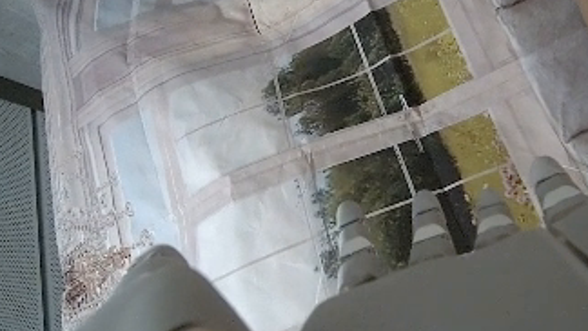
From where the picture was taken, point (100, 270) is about 67.8 centimetres away.
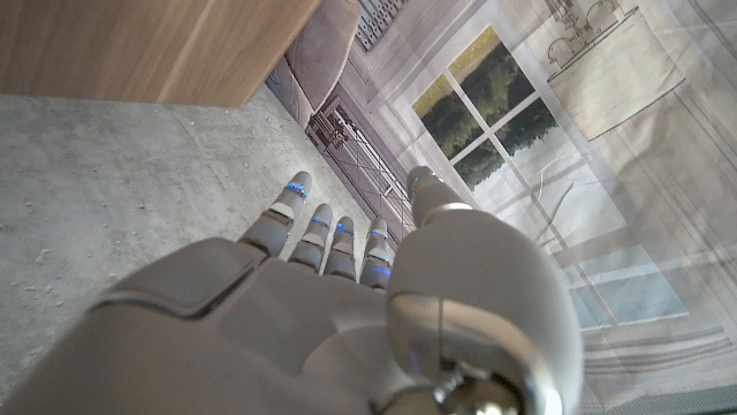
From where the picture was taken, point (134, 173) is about 35.4 centimetres away.
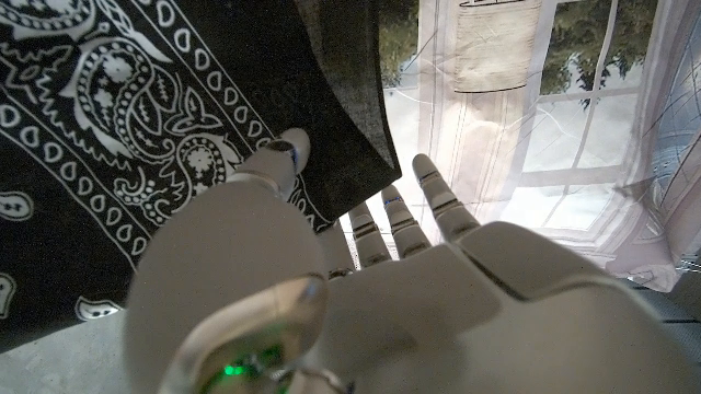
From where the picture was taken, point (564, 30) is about 35.4 centimetres away.
